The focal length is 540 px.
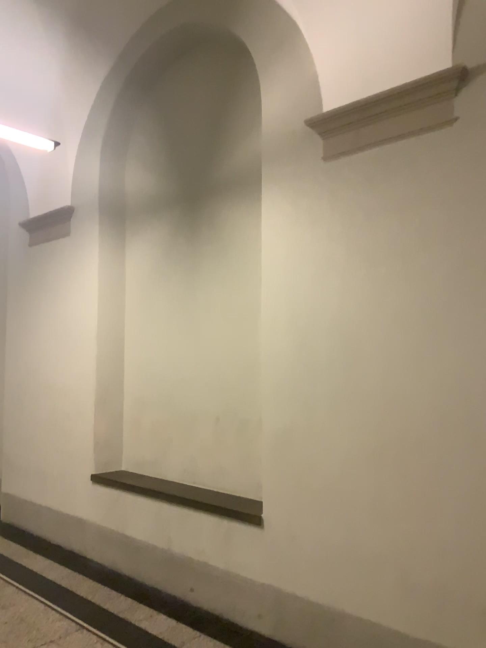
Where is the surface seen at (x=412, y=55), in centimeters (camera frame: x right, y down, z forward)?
(89, -136, 279)

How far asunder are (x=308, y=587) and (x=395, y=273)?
1805mm

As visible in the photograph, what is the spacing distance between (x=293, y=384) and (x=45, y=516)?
3053 millimetres

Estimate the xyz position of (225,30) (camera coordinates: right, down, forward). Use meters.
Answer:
(-0.12, -2.06, 3.86)

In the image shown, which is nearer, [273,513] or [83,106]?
[273,513]

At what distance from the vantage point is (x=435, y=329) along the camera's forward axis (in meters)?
2.63

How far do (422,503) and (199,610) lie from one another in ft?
5.92

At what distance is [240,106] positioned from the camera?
399 centimetres

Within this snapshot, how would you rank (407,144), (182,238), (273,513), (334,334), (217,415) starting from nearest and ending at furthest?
(407,144), (334,334), (273,513), (217,415), (182,238)

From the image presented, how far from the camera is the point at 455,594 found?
8.12 feet

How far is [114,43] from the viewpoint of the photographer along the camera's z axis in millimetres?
4488

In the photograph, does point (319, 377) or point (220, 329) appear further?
point (220, 329)

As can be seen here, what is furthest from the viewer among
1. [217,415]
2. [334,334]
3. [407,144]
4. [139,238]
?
[139,238]

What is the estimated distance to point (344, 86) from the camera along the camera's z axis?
304 cm

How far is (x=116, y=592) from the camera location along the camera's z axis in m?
3.80

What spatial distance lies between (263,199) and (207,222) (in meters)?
0.88

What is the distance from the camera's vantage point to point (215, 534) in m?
3.54

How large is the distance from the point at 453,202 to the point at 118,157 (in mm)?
3158

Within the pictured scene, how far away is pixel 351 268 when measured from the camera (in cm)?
297

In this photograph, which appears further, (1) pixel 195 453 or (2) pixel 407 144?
(1) pixel 195 453

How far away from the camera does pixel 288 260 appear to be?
323 cm

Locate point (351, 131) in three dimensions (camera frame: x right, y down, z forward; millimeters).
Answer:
(613, -1033, 2992)

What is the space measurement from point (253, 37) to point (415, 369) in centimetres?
247
